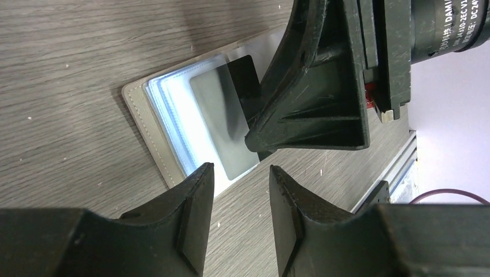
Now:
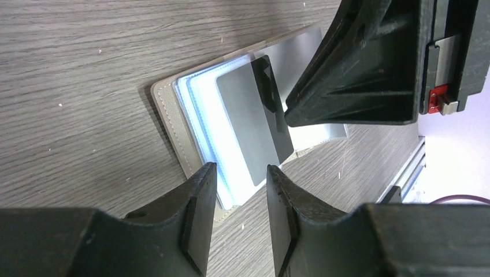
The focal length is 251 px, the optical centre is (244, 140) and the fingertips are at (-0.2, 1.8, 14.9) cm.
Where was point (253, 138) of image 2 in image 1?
[229, 138]
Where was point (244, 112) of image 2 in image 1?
[220, 112]
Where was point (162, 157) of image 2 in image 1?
[134, 162]
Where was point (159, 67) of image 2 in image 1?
[127, 76]
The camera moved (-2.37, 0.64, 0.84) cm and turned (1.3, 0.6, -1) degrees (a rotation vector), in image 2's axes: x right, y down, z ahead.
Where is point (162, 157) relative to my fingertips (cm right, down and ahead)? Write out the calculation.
Same point in image 1: (134, 162)
Lens distortion: small
Corrected for the turn = (134, 162) rotated by (-1.3, -0.6, 1) degrees = (130, 166)
Parallax in x = 130 - 162 = -32 px
Pixels from centre = 130 - 244 = -114 px
Depth = (focal length × move right - pixels from centre × move ahead) / parallax = (251 × (-2.37) - (-114) × 0.84) / (-32) = (-594.87 - (-95.76)) / (-32) = -499.11 / (-32) = 15.6 cm
Right of the camera = (x - centre x) × depth / focal length = (162 - 244) × 15.6 / 251 = -5.1 cm
Down from the camera = (y - centre y) × depth / focal length = (157 - 140) × 15.6 / 251 = 1.1 cm
Offset = (right, down, depth) - fingertips = (-5.1, 1.1, 15.6) - (-0.2, 1.8, 14.9) = (-4.9, -0.7, 0.7) cm
Between the fingers? maybe
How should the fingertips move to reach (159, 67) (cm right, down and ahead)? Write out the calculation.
Same point in image 1: (127, 76)
Lens distortion: small
Corrected for the turn = (127, 76) rotated by (-1.3, -0.6, 1) degrees = (126, 80)
Parallax in x = 126 - 159 = -33 px
Pixels from centre = 126 - 244 = -118 px
Depth = (focal length × move right - pixels from centre × move ahead) / parallax = (251 × (-2.37) - (-118) × 0.84) / (-33) = (-594.87 - (-99.12)) / (-33) = -495.75 / (-33) = 15.0 cm
Right of the camera = (x - centre x) × depth / focal length = (159 - 244) × 15.0 / 251 = -5.1 cm
Down from the camera = (y - centre y) × depth / focal length = (67 - 140) × 15.0 / 251 = -4.4 cm
Offset = (right, down, depth) - fingertips = (-5.1, -4.4, 15.0) - (-0.2, 1.8, 14.9) = (-4.9, -6.2, 0.1) cm
Between the fingers? no
